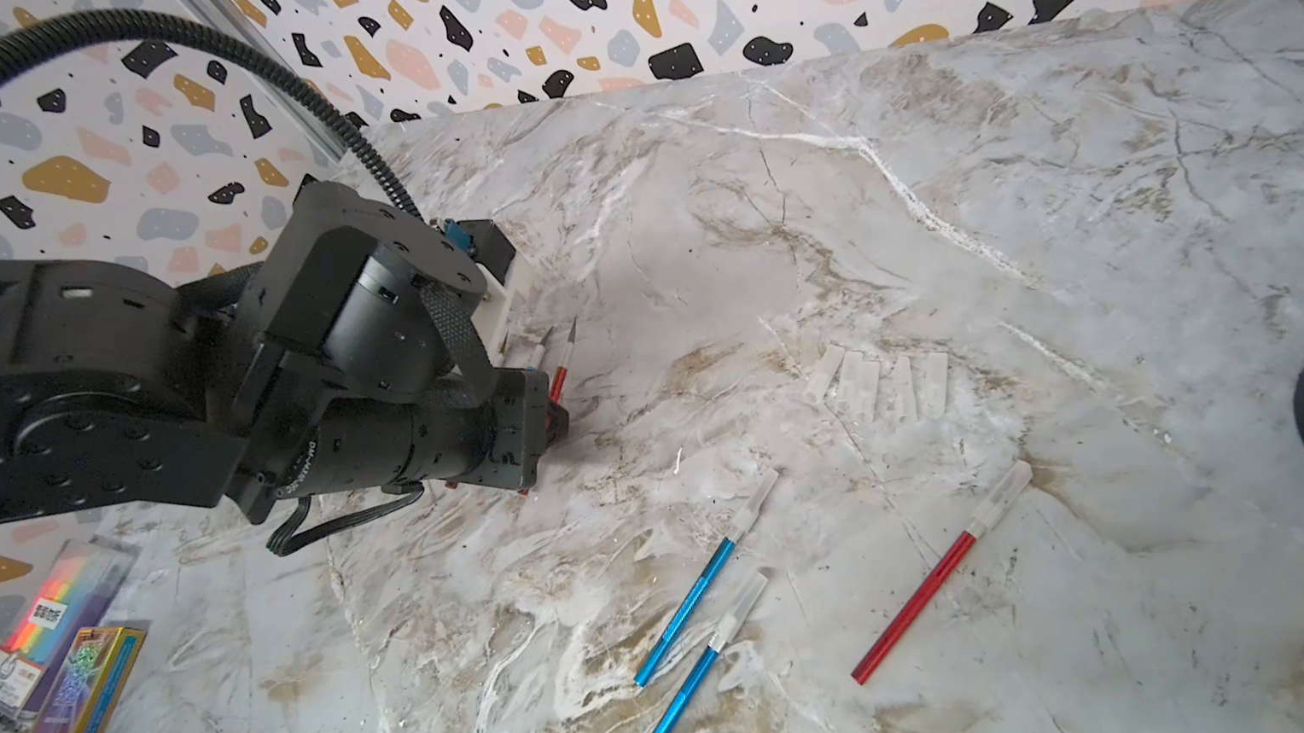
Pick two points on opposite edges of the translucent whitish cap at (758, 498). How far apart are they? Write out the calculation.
Real size ≈ 4.8 cm
Edge pixels: (730, 539), (776, 472)
Size in pixels = √((776 − 730)² + (539 − 472)²) = 81 px
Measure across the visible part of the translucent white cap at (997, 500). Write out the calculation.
Real size ≈ 4.7 cm
Edge pixels: (972, 533), (1027, 463)
Size in pixels = √((1027 − 972)² + (533 − 463)²) = 89 px
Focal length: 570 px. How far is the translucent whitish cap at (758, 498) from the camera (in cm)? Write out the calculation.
Distance = focal length × real size ÷ size in pixels = 570 × 4.8 ÷ 81 = 33.8 cm
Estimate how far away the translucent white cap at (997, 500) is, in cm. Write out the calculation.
Distance = focal length × real size ÷ size in pixels = 570 × 4.7 ÷ 89 = 30.1 cm
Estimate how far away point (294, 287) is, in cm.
20.7
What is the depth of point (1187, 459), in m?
0.294
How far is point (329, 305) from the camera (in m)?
0.216
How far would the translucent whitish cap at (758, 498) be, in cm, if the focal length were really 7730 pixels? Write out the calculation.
Distance = focal length × real size ÷ size in pixels = 7730 × 4.8 ÷ 81 = 458.1 cm
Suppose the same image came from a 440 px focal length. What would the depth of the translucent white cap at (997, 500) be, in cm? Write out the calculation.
Distance = focal length × real size ÷ size in pixels = 440 × 4.7 ÷ 89 = 23.2 cm
